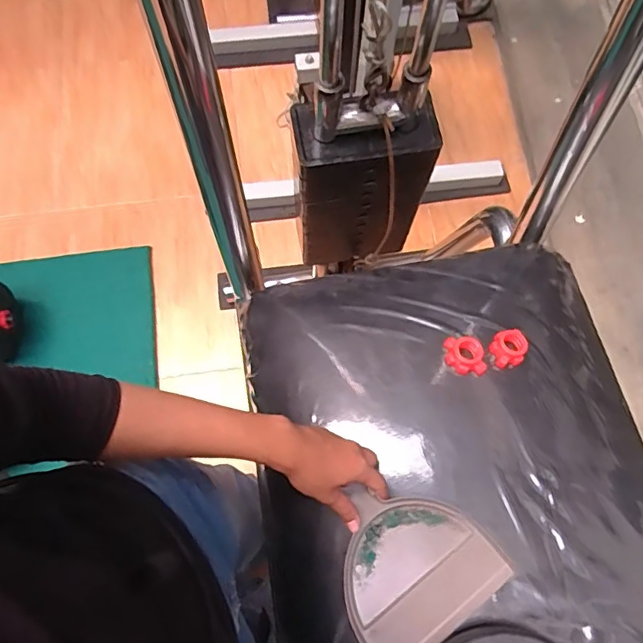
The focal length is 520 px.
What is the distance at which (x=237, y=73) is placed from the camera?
1.50 metres

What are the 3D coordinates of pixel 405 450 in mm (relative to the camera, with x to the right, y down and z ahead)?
(95, 146, 589)

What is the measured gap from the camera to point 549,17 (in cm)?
152.5

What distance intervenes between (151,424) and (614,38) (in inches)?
22.15

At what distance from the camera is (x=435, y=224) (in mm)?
1422

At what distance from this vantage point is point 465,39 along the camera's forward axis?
147.8 centimetres

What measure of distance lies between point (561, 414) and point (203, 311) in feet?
2.94

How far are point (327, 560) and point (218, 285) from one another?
2.833 ft

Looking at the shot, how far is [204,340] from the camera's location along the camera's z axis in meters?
1.26

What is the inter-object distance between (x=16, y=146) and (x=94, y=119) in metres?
0.23

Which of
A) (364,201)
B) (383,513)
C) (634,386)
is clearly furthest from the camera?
(634,386)

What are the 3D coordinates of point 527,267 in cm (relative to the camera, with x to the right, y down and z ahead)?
(28.2, -7.4, 71.0)

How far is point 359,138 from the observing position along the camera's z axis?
0.74 metres

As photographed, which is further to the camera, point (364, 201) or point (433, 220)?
point (433, 220)

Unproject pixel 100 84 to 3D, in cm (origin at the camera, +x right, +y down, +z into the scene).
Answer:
(-61.0, -65.4, 143.6)

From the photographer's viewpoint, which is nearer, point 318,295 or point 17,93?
point 318,295

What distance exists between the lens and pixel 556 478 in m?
0.56

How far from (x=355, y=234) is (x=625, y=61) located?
0.51 metres

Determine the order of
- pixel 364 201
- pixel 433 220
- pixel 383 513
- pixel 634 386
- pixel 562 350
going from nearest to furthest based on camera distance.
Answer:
pixel 383 513
pixel 562 350
pixel 364 201
pixel 634 386
pixel 433 220

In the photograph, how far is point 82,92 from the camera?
1.44m

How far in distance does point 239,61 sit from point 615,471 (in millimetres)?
1410

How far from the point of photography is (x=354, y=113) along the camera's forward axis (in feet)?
2.34

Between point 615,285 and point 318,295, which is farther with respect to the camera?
point 615,285
